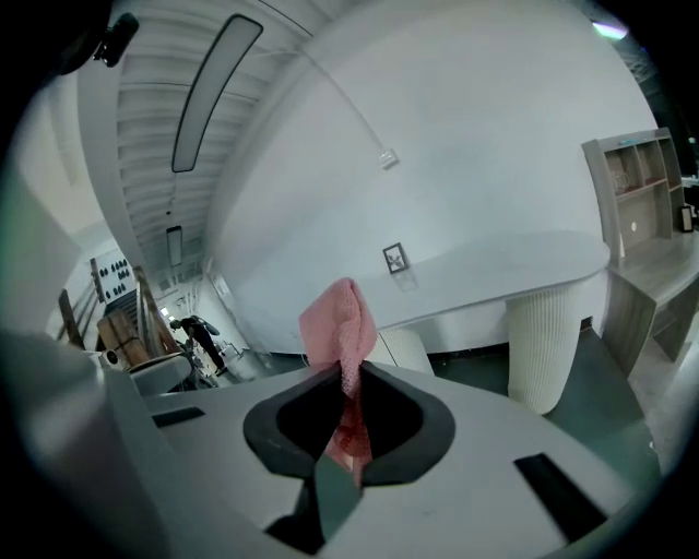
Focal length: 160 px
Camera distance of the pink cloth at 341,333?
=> About 110mm
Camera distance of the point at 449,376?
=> About 907mm
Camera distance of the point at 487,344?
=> About 836mm
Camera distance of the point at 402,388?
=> About 69mm
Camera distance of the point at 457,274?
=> About 523mm
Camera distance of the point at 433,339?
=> About 1017mm
